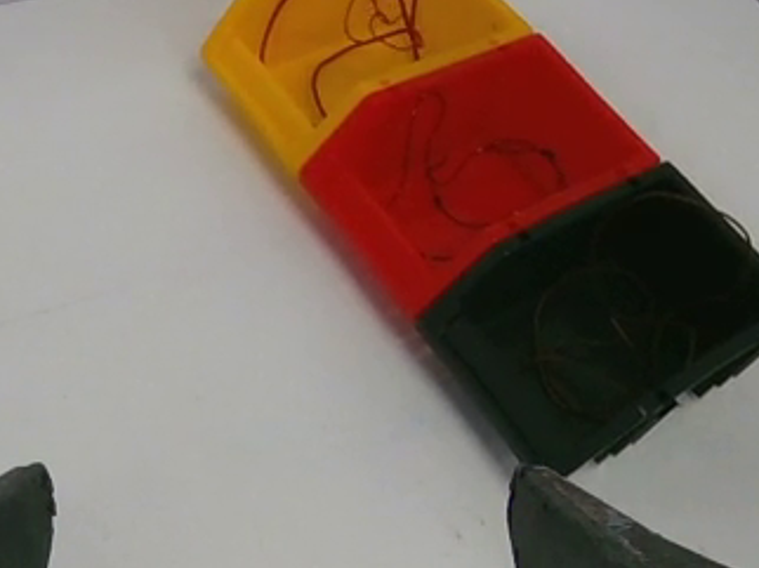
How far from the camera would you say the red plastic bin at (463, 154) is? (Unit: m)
0.616 m.
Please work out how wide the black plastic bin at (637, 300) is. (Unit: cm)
11.9 cm.
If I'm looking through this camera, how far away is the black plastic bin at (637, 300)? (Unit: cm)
58.5 cm.
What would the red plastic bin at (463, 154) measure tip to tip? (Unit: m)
0.182 m.
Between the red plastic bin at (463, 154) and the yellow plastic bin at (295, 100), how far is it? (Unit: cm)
11.8 cm.
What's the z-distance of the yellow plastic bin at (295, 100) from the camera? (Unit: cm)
62.6 cm.
